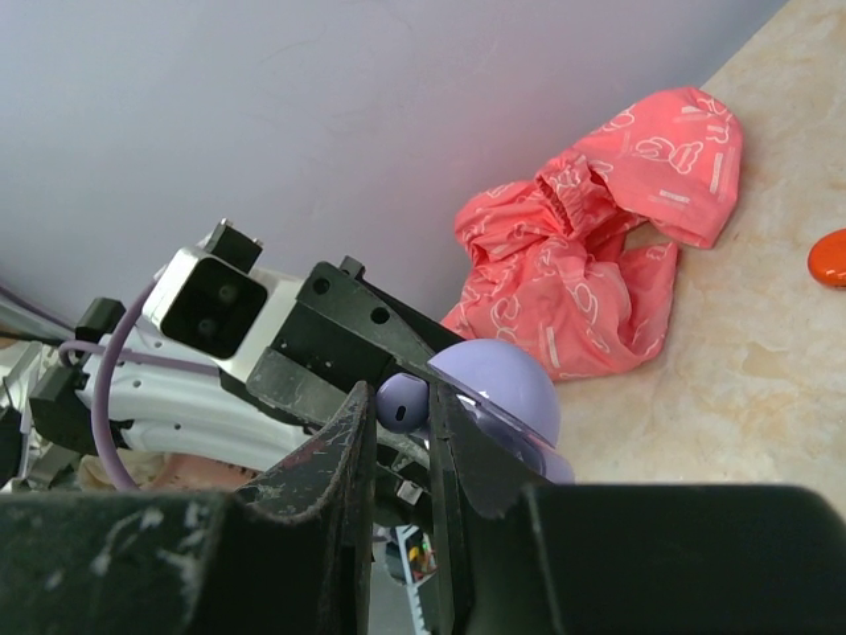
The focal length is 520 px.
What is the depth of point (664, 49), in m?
0.645
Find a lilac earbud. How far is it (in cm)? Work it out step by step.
Location: (403, 396)
Edge pixels: (401, 373), (401, 433)
Span in the image = 433 - 373 = 60 px
Real span: about 1.6 cm
Depth = focal length * real span / span in the image = 520 * 1.6 / 60 = 13.9 cm
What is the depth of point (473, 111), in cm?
63.8
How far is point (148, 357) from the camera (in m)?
0.377
